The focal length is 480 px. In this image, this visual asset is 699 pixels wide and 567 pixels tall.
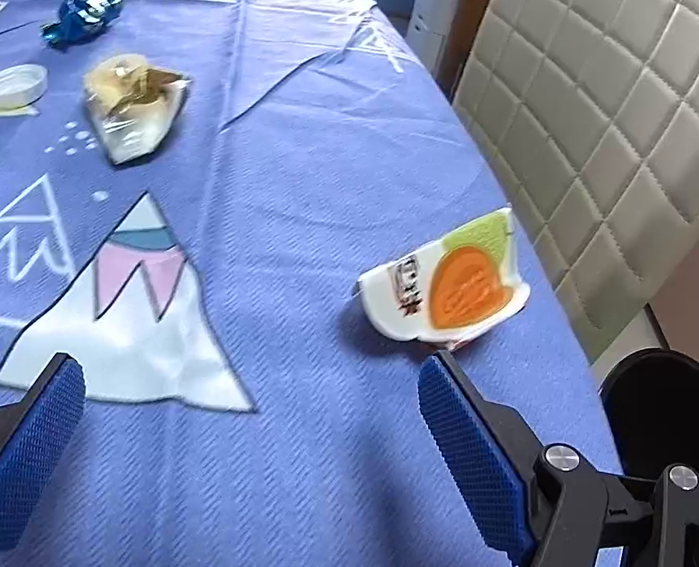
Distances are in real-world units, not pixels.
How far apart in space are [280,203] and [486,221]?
91 millimetres

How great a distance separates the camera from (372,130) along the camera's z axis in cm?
27.0

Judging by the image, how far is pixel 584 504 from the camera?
0.069m

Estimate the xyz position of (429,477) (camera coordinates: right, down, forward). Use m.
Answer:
(0.028, 0.062, 0.145)

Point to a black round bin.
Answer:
(680,455)

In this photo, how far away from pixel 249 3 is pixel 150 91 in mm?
244

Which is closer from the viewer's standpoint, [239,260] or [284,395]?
[284,395]

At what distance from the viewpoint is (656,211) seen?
0.315 m

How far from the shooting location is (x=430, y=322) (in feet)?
0.540

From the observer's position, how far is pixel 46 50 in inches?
10.54

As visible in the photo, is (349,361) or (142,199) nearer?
(349,361)

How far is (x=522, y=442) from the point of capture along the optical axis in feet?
0.283

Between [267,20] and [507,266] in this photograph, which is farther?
[267,20]

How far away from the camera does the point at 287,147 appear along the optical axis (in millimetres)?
240

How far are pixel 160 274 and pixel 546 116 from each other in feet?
1.423

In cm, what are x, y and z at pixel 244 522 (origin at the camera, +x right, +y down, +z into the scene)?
(-2.7, 6.8, 12.2)

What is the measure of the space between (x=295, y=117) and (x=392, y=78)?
4.12 inches

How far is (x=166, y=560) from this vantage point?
0.356 feet
